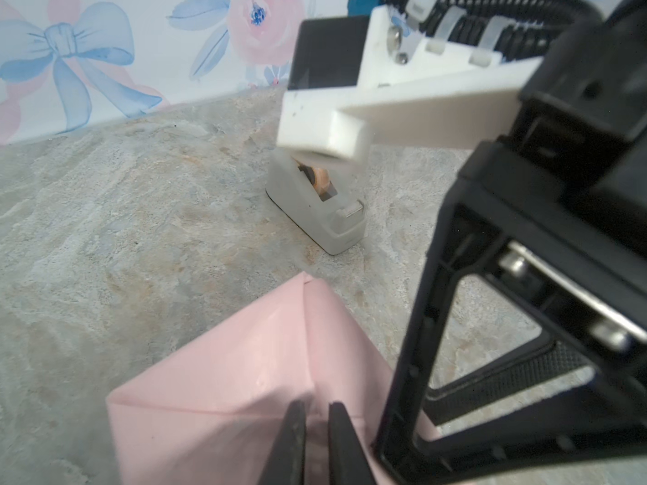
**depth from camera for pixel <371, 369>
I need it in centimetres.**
10.4 cm.

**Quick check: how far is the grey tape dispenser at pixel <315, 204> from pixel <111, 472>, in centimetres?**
I get 23.3 cm.

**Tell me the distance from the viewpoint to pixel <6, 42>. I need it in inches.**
Depth: 11.8 in.

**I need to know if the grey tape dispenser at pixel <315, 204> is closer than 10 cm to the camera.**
No

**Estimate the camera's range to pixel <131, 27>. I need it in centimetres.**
The camera is 36.1 cm from pixel <131, 27>.

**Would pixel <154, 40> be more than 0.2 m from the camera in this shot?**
Yes

